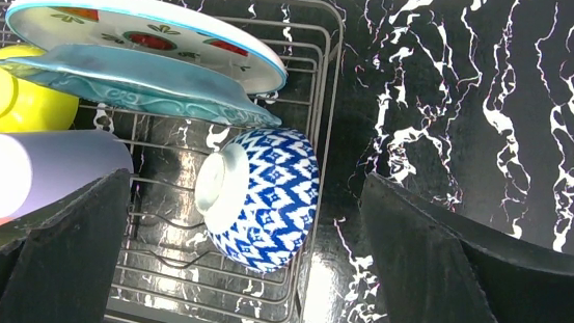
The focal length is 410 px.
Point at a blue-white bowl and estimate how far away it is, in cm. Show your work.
Location: (256, 186)
Opposite edges: (257, 130), (257, 270)
Apparent size = 270 − 130 = 140 px
True size ≈ 10.3 cm
Depth = focal length × true size ÷ apparent size = 410 × 10.3 ÷ 140 = 30.2 cm
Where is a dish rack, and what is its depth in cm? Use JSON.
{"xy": [178, 294], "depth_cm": 41.0}
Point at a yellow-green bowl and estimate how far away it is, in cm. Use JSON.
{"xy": [5, 103], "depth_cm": 37.2}
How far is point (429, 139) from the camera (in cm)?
37.3
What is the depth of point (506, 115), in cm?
36.1
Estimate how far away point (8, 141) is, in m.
0.29
